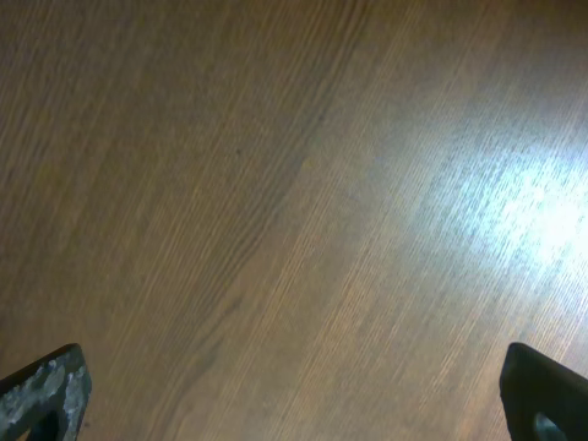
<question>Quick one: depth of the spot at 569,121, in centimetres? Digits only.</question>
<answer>32.5</answer>
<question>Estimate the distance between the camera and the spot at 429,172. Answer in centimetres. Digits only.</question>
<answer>31.6</answer>
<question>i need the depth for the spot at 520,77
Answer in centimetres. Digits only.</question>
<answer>31.6</answer>
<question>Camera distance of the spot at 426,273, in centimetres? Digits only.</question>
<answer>32.6</answer>
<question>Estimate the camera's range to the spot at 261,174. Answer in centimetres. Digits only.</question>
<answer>30.1</answer>
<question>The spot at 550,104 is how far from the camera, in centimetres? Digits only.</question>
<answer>32.1</answer>
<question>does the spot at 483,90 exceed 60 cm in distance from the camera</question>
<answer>No</answer>
